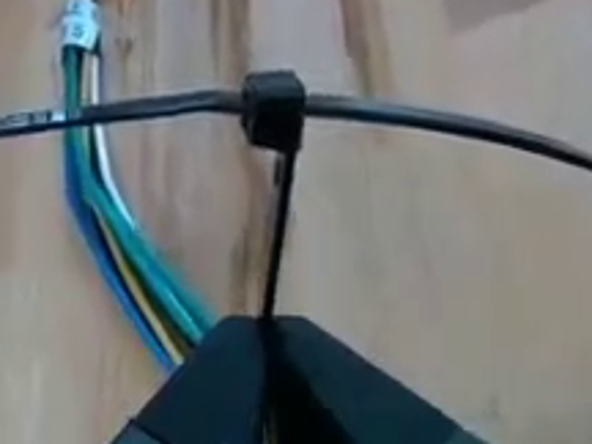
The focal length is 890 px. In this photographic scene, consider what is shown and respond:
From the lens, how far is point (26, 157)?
0.265 m

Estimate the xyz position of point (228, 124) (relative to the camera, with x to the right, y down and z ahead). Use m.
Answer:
(-0.018, -0.026, 0.234)

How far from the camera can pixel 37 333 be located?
0.778ft

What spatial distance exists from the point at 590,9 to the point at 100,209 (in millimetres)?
130

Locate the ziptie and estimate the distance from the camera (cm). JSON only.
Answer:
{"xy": [544, 146], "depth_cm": 18.7}

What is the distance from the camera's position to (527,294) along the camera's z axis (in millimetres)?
183

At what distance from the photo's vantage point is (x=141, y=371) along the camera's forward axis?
0.713ft

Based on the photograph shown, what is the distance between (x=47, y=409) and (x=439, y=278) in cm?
10.7

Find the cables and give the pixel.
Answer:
(121, 242)

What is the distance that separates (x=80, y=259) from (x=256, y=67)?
71mm

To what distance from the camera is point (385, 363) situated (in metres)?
0.191

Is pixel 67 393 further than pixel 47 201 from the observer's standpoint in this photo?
No

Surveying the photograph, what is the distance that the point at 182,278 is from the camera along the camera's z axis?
22.2 centimetres

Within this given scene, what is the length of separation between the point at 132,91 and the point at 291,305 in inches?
3.50

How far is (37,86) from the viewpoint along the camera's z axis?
276 mm

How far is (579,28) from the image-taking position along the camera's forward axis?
0.200 metres

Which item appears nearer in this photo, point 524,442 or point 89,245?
point 524,442

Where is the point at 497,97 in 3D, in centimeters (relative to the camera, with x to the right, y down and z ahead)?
(4.3, -2.8, 20.2)

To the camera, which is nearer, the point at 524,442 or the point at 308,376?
the point at 308,376
